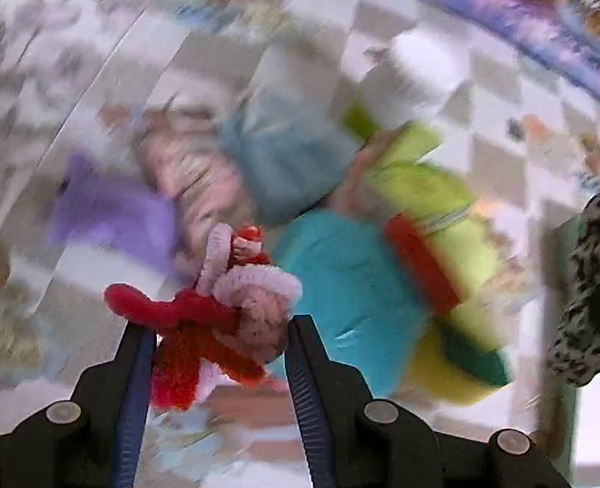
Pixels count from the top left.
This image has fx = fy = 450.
Question: If I'm looking through this camera, how far away is the point at (46, 151)?
1. 1.6 inches 2. 6.0 inches 3. 3.1 inches 4. 11.6 inches
Answer: 4.

Question: Please report how much more distance separates the camera from the point at (230, 234) than from the point at (87, 404).
1. 1.1 inches 2. 2.1 inches
Answer: 2.

Question: the depth at the point at (281, 220)?
1. 6.9 inches 2. 12.5 inches
Answer: 2.

